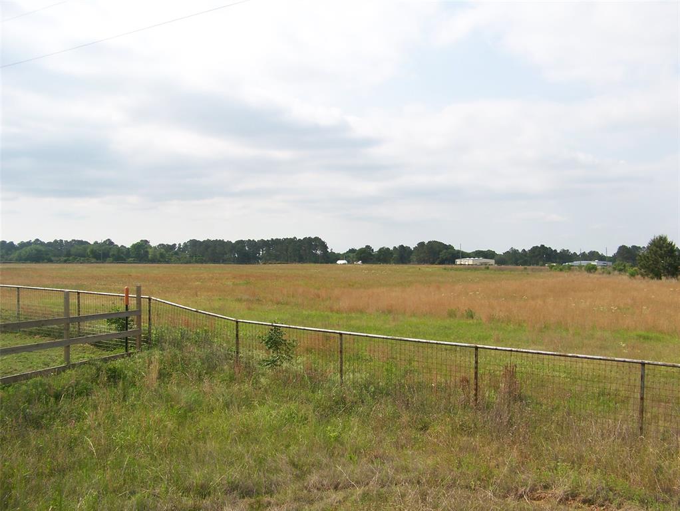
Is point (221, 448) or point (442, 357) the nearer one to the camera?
point (221, 448)

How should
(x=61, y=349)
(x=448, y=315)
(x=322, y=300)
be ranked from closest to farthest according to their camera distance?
(x=61, y=349) < (x=448, y=315) < (x=322, y=300)

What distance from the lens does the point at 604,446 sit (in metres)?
5.47

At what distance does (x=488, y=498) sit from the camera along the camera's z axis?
4461 mm

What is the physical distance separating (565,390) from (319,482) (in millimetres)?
5706

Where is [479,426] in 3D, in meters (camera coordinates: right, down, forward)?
(1.80, 2.22, 6.25)

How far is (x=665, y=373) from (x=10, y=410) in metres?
12.2

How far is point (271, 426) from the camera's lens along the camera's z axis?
20.5ft

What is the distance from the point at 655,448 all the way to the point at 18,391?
8662 mm

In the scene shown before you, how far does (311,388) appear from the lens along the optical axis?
793 centimetres

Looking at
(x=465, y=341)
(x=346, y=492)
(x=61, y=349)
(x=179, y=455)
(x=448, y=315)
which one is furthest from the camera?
(x=448, y=315)

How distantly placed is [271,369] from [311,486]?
403 cm

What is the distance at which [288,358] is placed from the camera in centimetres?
905

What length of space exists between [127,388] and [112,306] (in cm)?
737

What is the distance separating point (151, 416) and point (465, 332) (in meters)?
12.2

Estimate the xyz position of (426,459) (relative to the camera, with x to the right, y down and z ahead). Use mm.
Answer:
(951, 2233, 5285)

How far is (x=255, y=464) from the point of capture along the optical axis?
518 centimetres

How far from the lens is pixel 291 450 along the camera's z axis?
5.50 metres

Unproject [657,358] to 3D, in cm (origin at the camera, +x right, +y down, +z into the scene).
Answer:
(811, 264, 1233)

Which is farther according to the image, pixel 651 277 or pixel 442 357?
pixel 651 277

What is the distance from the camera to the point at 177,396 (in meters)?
7.45

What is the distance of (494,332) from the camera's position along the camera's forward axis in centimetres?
1634

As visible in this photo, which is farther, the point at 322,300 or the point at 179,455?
the point at 322,300
